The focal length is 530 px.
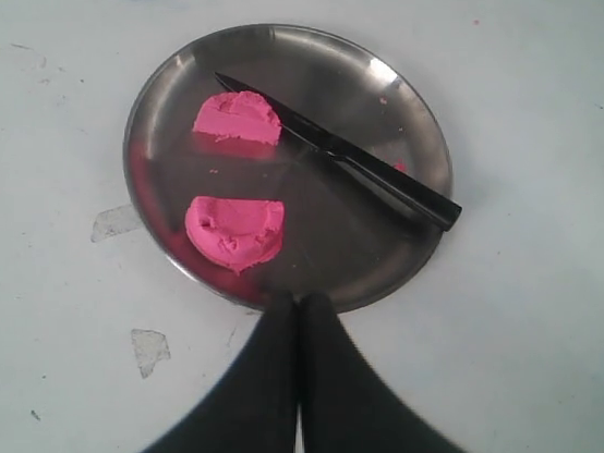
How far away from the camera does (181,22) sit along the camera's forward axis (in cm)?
47.2

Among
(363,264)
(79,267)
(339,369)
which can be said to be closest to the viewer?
(339,369)

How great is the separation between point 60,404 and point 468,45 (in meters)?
0.475

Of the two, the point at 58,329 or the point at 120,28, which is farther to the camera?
the point at 120,28

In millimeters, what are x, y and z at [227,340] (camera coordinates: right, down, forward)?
(-50, 76, 367)

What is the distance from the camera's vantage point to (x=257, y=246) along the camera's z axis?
368 millimetres

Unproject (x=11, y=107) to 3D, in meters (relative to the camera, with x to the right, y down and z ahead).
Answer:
(-0.221, -0.091, 0.403)

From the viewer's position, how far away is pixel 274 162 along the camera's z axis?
430 millimetres

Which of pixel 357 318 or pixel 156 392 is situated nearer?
pixel 156 392

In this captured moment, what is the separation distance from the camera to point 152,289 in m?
0.371

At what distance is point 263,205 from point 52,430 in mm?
188

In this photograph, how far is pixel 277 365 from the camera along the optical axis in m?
0.087

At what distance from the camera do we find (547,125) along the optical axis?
51.4 centimetres

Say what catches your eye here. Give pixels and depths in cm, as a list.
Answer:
- knife [348,158]: 42.8 cm

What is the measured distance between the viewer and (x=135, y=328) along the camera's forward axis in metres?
0.358

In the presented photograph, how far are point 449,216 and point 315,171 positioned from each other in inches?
4.33

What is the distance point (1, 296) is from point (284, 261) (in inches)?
7.35

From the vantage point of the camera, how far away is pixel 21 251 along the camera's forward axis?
362mm
